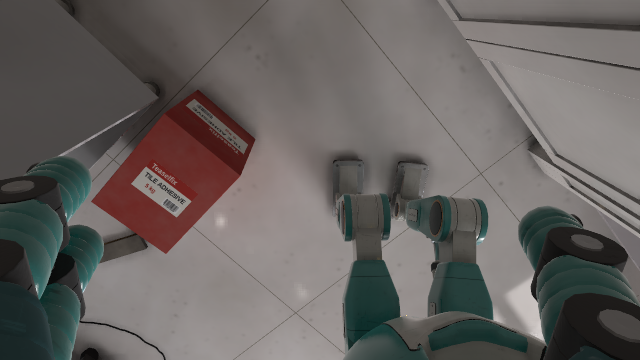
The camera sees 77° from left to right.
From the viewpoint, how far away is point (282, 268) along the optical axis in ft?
4.660

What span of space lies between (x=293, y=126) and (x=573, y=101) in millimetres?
731

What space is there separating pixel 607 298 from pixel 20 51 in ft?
2.945

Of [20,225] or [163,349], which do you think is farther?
[163,349]

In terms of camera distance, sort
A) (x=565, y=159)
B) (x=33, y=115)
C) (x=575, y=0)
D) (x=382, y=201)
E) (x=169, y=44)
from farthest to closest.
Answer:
(x=169, y=44) > (x=565, y=159) > (x=382, y=201) > (x=33, y=115) > (x=575, y=0)

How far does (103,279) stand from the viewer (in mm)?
1418

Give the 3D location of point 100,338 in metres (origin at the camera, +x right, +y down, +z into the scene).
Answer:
(-0.828, 0.598, 1.520)

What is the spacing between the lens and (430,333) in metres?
0.548

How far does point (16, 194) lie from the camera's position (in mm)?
92

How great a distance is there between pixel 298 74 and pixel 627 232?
1.097m

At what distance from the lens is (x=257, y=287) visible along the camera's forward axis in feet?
4.753

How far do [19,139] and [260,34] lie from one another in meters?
0.697

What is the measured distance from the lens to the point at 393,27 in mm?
1122

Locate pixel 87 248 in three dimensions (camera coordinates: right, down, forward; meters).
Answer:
(-0.069, 0.020, 0.120)

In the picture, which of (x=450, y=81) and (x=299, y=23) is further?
(x=450, y=81)

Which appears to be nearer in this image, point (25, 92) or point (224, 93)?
point (25, 92)

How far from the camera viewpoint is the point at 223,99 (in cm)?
118.7

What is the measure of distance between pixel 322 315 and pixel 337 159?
62.0 cm

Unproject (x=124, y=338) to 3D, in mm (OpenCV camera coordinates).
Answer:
(-739, 599, 1523)

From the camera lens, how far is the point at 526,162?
4.233 ft

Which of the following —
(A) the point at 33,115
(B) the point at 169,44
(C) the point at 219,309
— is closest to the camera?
(A) the point at 33,115

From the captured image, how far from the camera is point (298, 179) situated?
129.1 centimetres

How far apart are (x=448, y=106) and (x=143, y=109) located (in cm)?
85.8
